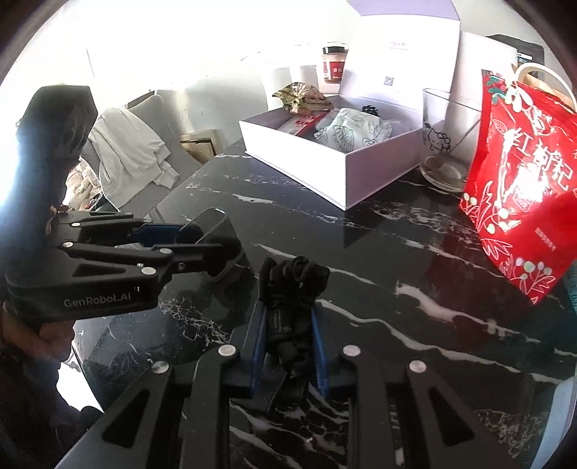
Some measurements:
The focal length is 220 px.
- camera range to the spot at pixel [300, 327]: 10.7 centimetres
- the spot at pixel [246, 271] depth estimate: 18.5 centimetres
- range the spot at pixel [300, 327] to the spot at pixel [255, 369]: 4.0 centimetres
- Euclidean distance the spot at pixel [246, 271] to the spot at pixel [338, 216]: 10.1 centimetres
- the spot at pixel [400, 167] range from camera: 22.7 centimetres
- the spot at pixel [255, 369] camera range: 7.2 centimetres
